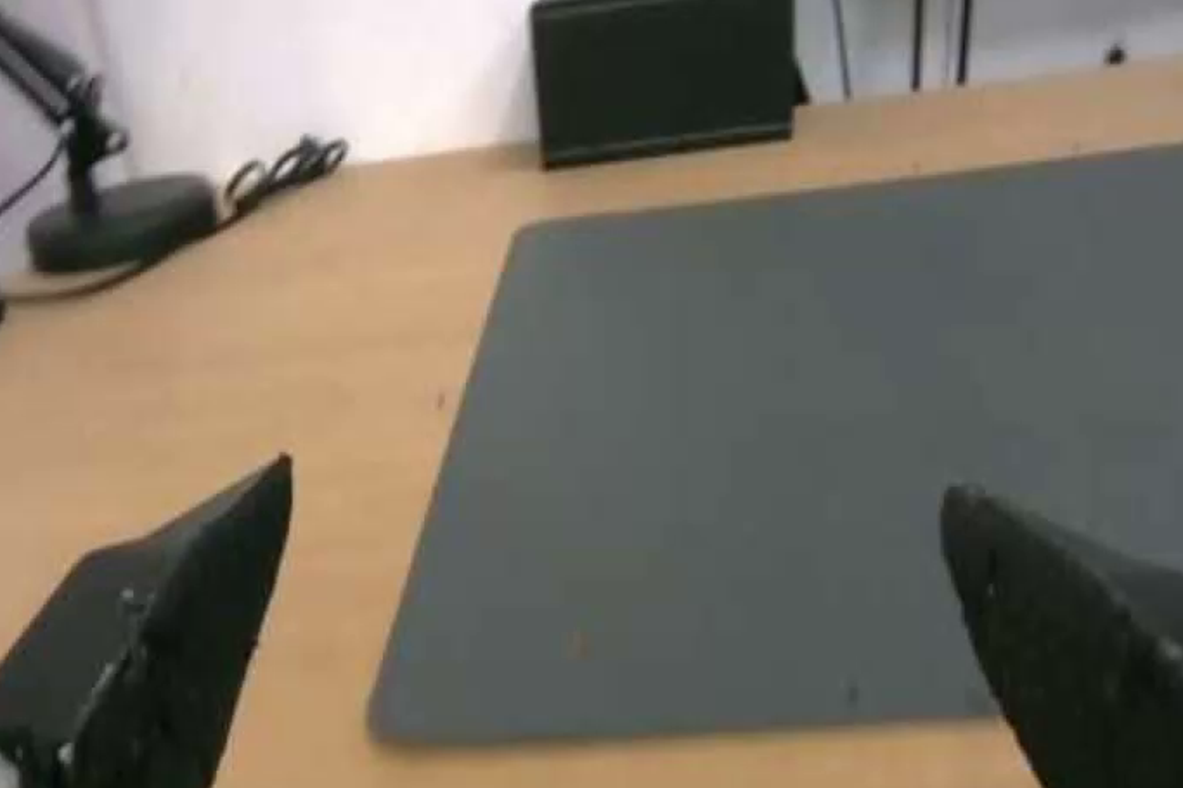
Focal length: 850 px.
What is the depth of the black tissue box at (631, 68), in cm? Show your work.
Real span ~ 19.1 cm
Edge pixels: (535, 81), (791, 48)
Span in pixels = sqrt((791 - 535)**2 + (81 - 48)**2) = 258 px
Depth = focal length * real span / span in pixels = 850 * 19.1 / 258 = 62.9 cm
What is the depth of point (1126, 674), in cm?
8.8
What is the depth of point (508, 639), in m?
0.243
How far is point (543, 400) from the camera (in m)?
0.352
